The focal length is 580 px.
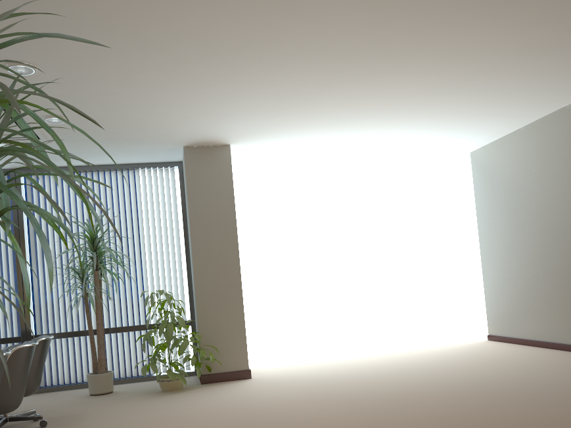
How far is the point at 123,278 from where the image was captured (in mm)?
8121

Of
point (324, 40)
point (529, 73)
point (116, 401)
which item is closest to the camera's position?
point (324, 40)

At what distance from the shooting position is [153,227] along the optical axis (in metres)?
8.26

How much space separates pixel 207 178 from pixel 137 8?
12.2ft

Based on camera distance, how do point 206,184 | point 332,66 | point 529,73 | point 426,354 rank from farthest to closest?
point 426,354, point 206,184, point 529,73, point 332,66

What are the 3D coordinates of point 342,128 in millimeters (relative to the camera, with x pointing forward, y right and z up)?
(7374, 716, 1057)

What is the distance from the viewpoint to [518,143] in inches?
323

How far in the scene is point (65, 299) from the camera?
793 cm

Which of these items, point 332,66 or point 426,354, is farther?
point 426,354

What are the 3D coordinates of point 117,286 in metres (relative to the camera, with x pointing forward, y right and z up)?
(8.03, -2.34, -1.01)

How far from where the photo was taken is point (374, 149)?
870 centimetres

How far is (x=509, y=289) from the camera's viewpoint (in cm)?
852

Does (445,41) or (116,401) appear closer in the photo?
(445,41)

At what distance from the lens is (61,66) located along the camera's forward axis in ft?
15.6

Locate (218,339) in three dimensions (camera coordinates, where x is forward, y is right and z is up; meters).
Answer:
(7.27, -0.85, -1.59)

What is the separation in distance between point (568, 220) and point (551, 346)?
172cm

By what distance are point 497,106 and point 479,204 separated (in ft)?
8.64

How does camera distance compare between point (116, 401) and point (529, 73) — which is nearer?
point (529, 73)

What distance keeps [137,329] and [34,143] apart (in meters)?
6.68

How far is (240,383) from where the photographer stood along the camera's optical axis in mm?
6991

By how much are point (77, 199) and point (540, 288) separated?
6.48 metres

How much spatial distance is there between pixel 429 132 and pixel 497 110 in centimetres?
103

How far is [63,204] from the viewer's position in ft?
26.6
